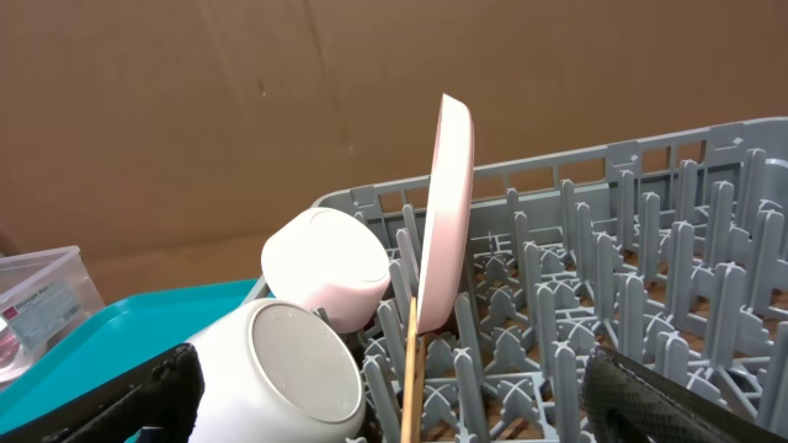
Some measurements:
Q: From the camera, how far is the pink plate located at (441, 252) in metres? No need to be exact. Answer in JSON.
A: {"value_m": 0.23}
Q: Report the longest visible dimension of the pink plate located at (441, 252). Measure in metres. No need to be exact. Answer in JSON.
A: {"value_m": 0.15}
